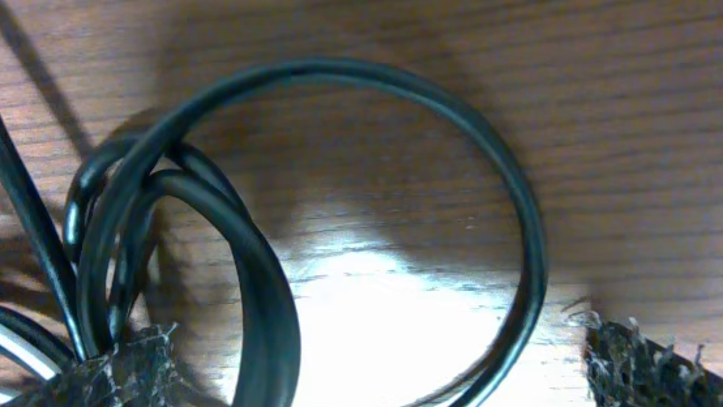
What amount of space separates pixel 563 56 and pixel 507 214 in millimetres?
32

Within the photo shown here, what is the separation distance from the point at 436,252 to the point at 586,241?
0.031 m

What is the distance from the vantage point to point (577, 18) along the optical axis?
0.074m

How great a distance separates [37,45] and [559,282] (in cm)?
11.9

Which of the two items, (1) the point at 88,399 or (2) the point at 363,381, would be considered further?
(2) the point at 363,381

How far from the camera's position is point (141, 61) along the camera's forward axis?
85mm

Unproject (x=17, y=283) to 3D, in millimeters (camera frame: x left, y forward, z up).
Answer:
(86, 106, -20)

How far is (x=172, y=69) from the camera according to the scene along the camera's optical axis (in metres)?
0.085

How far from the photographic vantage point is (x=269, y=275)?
0.090 m

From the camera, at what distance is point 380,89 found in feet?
0.264

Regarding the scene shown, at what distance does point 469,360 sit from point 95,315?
0.085 metres

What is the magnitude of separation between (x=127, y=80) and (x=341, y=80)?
0.144 feet

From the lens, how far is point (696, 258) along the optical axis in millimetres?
86

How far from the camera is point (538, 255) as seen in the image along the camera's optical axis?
87 millimetres

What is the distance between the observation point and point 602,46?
7.5 centimetres

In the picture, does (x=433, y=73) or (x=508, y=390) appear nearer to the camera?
(x=433, y=73)

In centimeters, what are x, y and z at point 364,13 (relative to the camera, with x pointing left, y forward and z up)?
(-0.1, 7.8, 3.5)

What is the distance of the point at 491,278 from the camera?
9.2cm

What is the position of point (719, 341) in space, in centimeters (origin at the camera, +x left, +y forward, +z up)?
(-8.0, 9.1, -3.1)

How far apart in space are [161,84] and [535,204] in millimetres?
79
